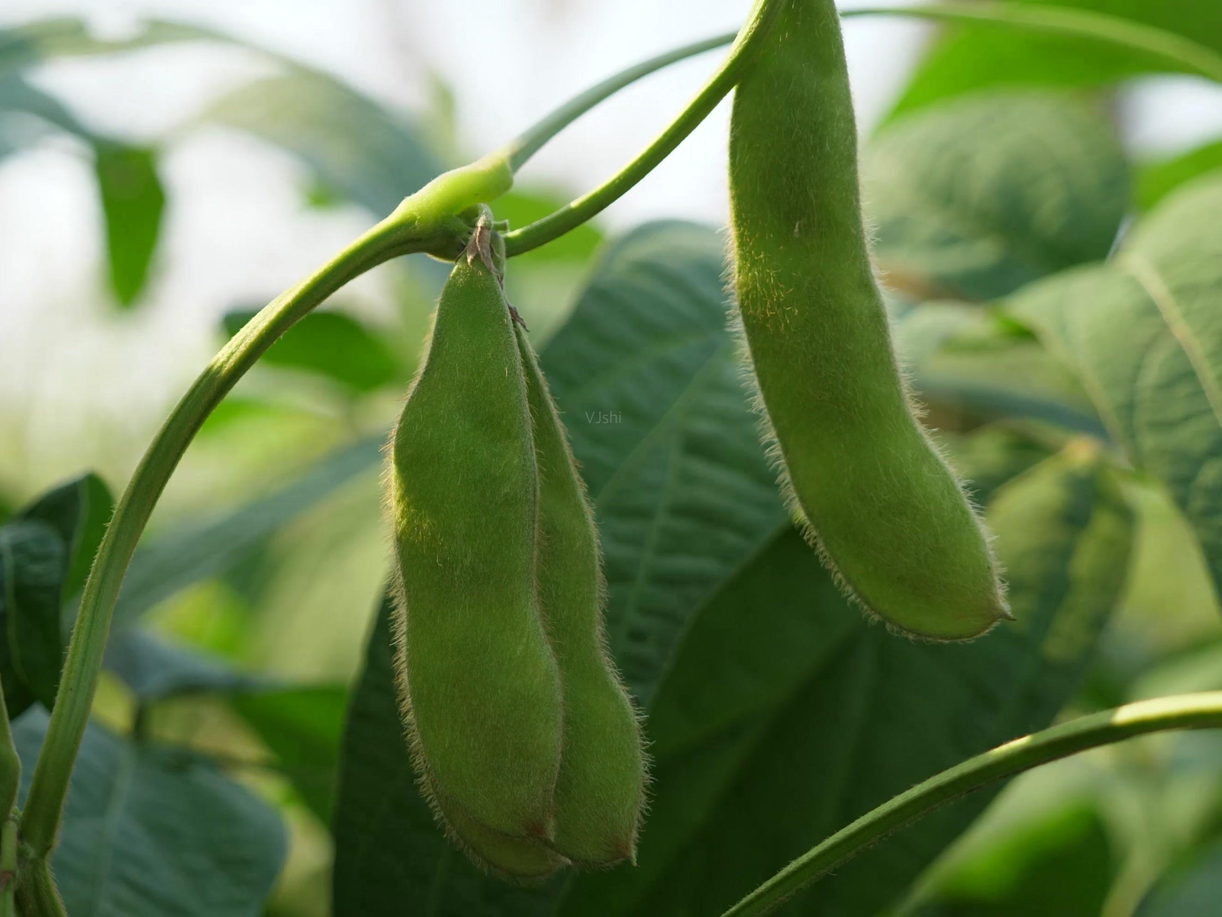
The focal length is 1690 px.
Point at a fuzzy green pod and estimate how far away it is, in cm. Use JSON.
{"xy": [840, 339], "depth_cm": 12.5}
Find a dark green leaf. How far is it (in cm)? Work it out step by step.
Pixel: (648, 528)
Edges: (387, 912), (717, 234)
Apparent span = √((717 − 387)² + (912 − 234)²) = 754 px
Actual span ≈ 7.4 cm
Distance from the camera = focal length × actual span / apparent span = 1690 × 7.4 / 754 = 16.6 cm
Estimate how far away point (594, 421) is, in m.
0.17
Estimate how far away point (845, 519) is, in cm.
12.6
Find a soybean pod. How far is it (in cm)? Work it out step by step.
Pixel: (474, 576)
Edges: (479, 229), (490, 864)
Apparent span = √((490 − 479)² + (864 − 229)²) = 635 px
Actual span ≈ 4.4 cm
Distance from the camera = focal length × actual span / apparent span = 1690 × 4.4 / 635 = 11.7 cm
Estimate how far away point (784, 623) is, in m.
0.19
